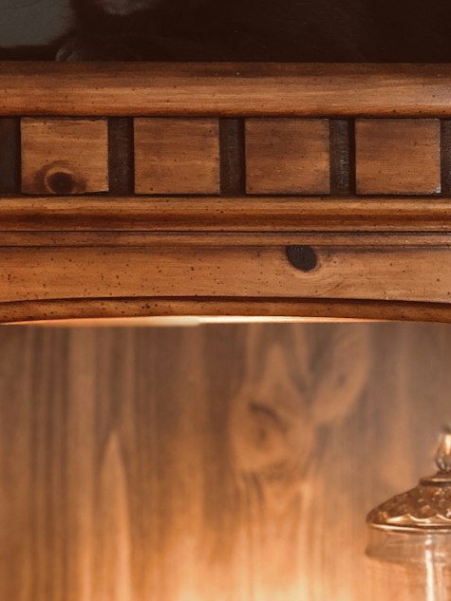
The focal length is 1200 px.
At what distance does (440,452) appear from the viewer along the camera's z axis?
0.84 m

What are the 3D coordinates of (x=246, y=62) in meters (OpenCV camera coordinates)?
(0.01, -0.14, 0.69)

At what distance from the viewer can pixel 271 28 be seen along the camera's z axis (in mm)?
750

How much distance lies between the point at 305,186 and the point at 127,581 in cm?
47

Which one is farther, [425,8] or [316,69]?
[425,8]

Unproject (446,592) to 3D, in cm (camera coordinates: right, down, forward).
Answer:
(17, 23, 94)

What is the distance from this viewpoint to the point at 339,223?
0.61 metres

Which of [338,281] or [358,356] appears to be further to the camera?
[358,356]

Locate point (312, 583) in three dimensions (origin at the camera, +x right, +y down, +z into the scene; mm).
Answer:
(70, 228, 966)

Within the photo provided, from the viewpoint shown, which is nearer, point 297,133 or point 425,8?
point 297,133

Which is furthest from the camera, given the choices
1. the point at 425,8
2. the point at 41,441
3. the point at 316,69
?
the point at 41,441

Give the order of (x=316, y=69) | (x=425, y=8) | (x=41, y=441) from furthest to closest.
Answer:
(x=41, y=441), (x=425, y=8), (x=316, y=69)

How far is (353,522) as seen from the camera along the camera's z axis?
971mm

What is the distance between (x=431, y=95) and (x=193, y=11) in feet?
0.70

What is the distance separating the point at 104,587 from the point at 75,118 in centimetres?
48

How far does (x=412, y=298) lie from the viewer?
0.61 meters

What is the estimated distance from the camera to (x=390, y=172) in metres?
0.60

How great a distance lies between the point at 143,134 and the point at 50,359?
409 mm

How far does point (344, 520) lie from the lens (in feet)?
3.18

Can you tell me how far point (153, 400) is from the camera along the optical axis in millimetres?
972

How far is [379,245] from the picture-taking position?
0.61 m

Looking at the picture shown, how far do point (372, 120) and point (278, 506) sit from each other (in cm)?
45
